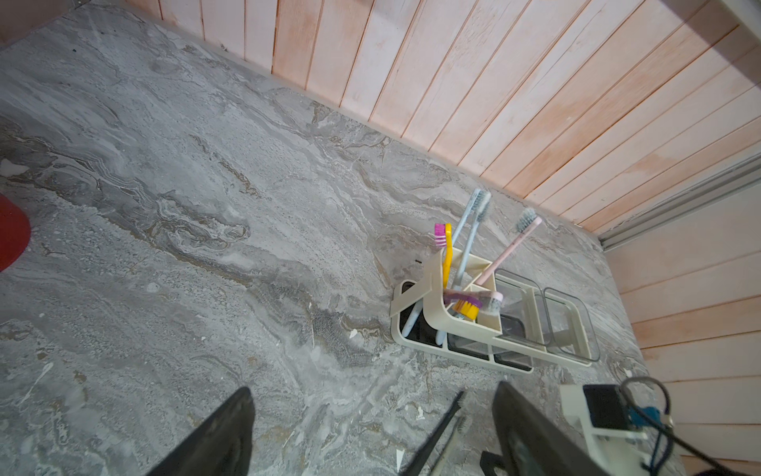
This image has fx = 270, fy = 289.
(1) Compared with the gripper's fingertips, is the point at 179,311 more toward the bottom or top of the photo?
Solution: The point at 179,311 is nearer the top of the photo than the gripper's fingertips.
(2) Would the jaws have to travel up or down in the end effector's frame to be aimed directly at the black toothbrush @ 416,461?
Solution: Go down.
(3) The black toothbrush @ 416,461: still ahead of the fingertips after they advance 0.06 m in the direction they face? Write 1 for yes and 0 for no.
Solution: 1
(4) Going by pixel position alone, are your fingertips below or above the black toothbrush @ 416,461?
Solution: The fingertips appear above the black toothbrush @ 416,461 in the image.
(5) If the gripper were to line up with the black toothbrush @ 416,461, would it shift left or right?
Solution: Confirmed: right.
